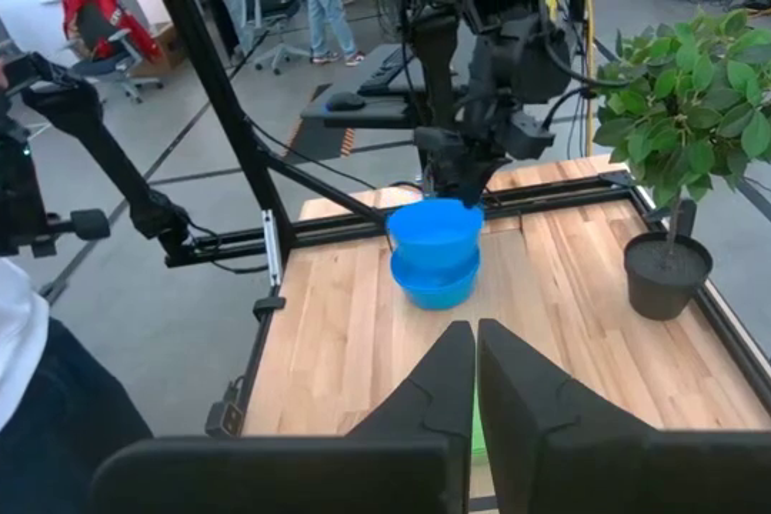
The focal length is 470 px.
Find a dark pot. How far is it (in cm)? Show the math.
Position in the image: (666, 284)
Opposite edges: (668, 250), (668, 319)
Size in the image = 319 - 250 = 69 px
True size ≈ 10.4 cm
Distance = focal length · true size / size in the image = 470 · 10.4 / 69 = 70.8 cm
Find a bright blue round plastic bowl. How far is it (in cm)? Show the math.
Position in the image: (433, 226)
Opposite edges: (391, 234), (479, 234)
Size in the image = 479 - 391 = 88 px
True size ≈ 11.2 cm
Distance = focal length · true size / size in the image = 470 · 11.2 / 88 = 59.8 cm
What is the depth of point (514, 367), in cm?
8.0
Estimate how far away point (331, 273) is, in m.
0.921
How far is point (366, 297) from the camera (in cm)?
85.3
